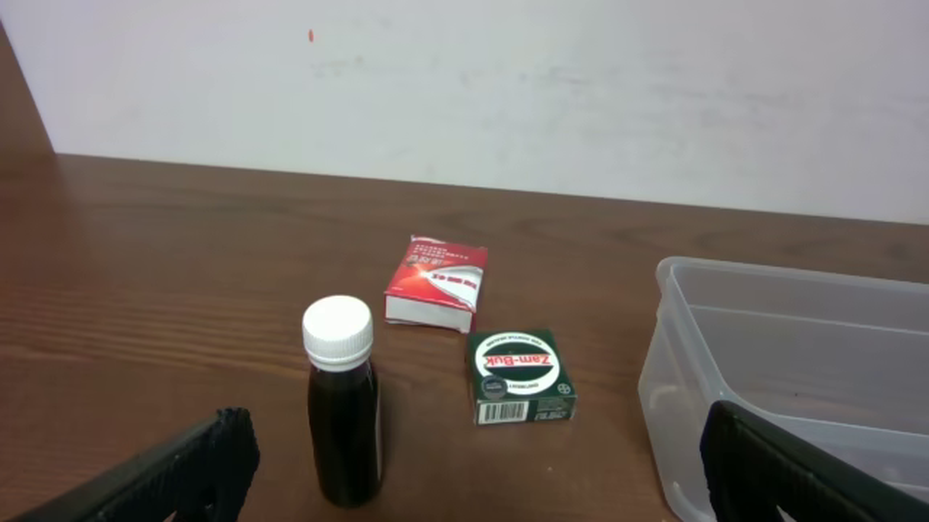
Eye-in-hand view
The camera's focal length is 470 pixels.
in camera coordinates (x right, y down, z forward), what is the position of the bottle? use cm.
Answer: (-5.5, 6.1, 20.8)
